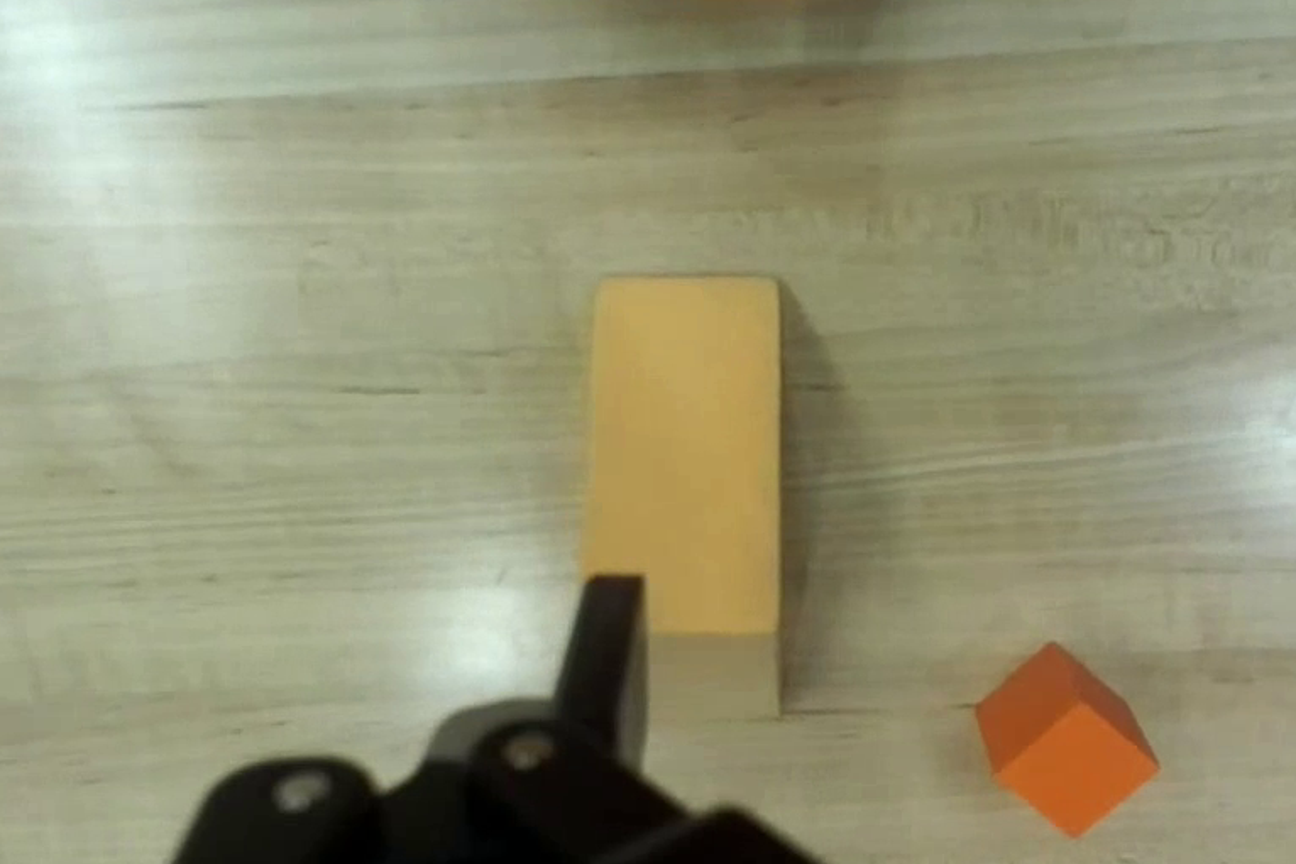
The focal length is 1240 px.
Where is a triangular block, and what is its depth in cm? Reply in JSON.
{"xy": [1066, 741], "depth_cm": 26.9}
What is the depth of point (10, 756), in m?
0.304
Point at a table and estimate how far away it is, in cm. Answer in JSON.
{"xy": [98, 558], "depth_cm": 28.3}
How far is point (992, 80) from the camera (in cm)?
24.1
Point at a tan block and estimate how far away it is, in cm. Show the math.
Pixel: (684, 453)
Edges: (582, 499), (782, 499)
Span in the image = 782 - 582 = 200 px
True span ≈ 3.9 cm
Distance = focal length × true span / span in the image = 1240 × 3.9 / 200 = 24.2 cm
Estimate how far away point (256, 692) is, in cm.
29.6
